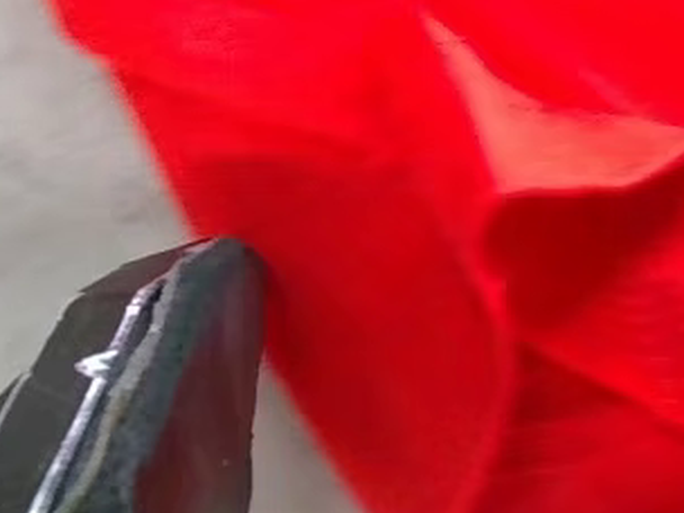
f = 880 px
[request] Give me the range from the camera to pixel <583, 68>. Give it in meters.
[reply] Close to 0.109 meters.
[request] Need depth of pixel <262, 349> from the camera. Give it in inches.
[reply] Close to 4.1 inches.
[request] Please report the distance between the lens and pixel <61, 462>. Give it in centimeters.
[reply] Somewhere near 6.5 centimeters.
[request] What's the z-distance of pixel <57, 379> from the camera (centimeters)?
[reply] It's about 7.2 centimeters away.
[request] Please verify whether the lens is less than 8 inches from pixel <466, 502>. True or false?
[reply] True.
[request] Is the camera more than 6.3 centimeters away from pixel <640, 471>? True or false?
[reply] True.
